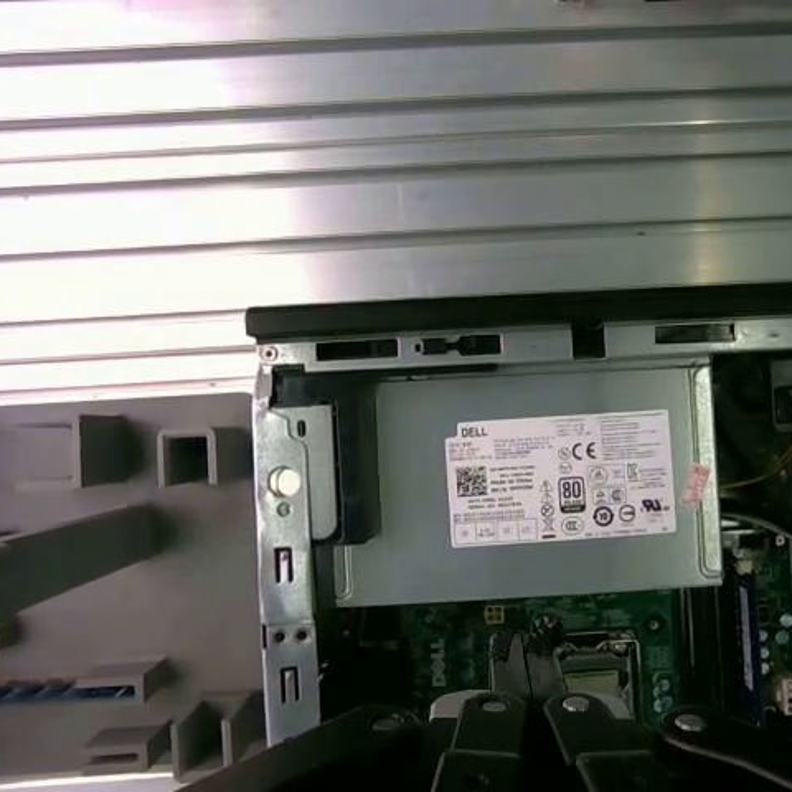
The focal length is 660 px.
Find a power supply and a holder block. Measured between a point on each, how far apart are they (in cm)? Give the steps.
Power supply: pixel (525, 485), depth: about 22.4 cm
Holder block: pixel (106, 546), depth: about 32.3 cm
Offset across the image: about 20.6 cm
Depth offset = 32.3 - 22.4 = 9.9 cm
Total distance = sqrt(offset across the image^2 + depth offset^2) = sqrt(20.6^2 + 9.9^2) = 22.9 cm
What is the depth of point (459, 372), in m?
0.22
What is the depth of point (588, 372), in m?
0.23
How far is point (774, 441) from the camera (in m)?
0.38
